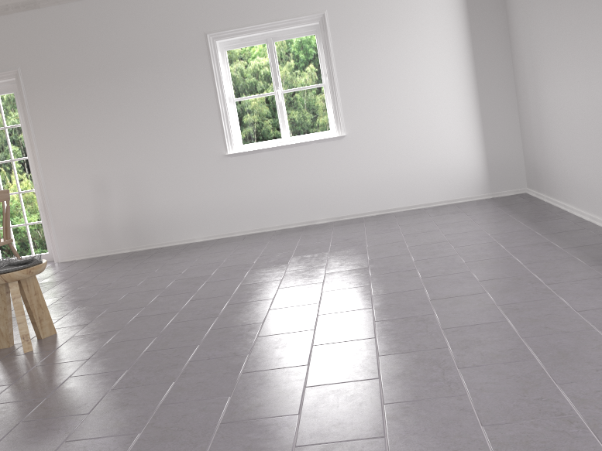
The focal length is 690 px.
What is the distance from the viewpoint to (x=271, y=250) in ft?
19.7

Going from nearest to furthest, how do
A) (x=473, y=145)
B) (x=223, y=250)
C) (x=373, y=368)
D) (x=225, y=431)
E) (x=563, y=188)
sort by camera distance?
(x=225, y=431)
(x=373, y=368)
(x=563, y=188)
(x=223, y=250)
(x=473, y=145)

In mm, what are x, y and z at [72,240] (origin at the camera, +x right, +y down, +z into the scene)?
(-2455, 166, 7336)

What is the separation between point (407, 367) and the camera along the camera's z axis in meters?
2.80

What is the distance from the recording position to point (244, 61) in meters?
7.11

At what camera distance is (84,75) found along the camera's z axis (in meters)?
7.04

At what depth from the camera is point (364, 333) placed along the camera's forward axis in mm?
3327

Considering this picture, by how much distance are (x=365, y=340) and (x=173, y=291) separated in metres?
2.16

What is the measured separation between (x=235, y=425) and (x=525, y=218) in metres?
3.74

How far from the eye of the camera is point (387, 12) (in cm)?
672

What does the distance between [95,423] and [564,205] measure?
4.27 metres

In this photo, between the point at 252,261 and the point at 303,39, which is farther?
the point at 303,39

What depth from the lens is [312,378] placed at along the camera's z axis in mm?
2844

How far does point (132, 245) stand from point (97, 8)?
8.11 ft

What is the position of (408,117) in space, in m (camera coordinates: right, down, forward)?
(1.07, -1.08, 6.86)

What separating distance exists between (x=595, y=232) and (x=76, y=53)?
17.1 ft

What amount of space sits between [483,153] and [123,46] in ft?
12.5

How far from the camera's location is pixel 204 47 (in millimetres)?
6906

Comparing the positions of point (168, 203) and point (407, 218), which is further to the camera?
point (168, 203)

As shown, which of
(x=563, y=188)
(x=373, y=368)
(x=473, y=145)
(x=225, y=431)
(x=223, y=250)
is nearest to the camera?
(x=225, y=431)

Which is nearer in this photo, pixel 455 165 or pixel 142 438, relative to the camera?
pixel 142 438

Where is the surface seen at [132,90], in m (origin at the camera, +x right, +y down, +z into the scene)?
(-1.73, -1.40, 7.03)

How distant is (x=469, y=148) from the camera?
6.87 metres
